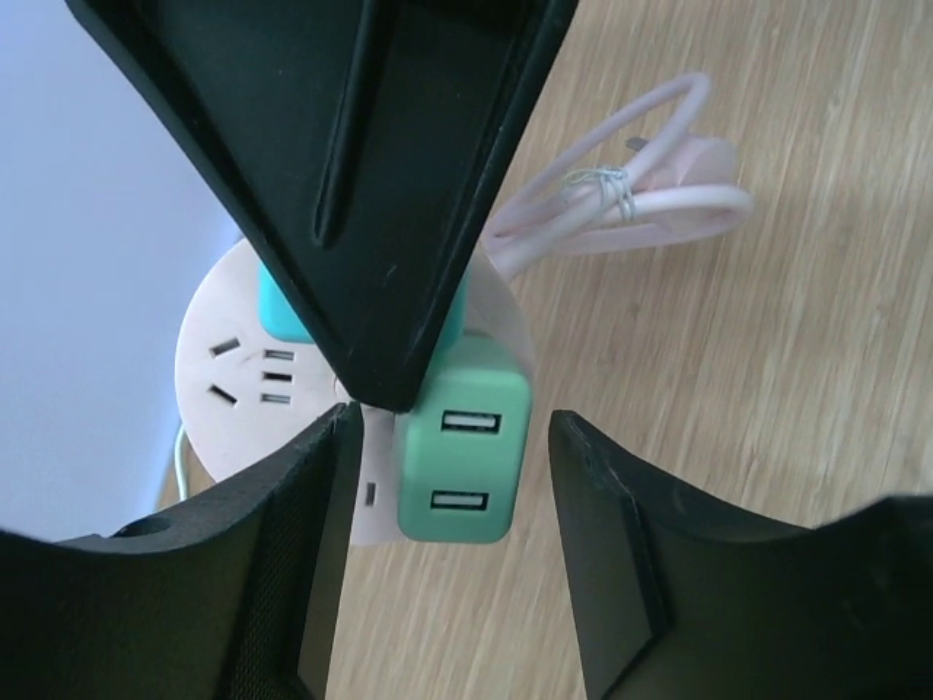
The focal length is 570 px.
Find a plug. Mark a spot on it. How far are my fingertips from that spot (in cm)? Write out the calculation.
Where the fingertips would meet: at (455, 423), depth ≈ 14.9 cm
Plug: at (461, 438), depth ≈ 11.5 cm
Ahead = object depth - fingertip depth = 11.5 - 14.9 = -3.4 cm
Right of the fingertips ≈ 0.2 cm
Down from the fingertips ≈ -0.1 cm
Straight-line distance = √(ahead² + right² + down²) = √((-3.4)² + 0.2² + (-0.1)²) = 3.4 cm
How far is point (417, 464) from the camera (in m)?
0.12
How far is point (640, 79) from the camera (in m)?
0.35
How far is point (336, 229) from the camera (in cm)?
9.4
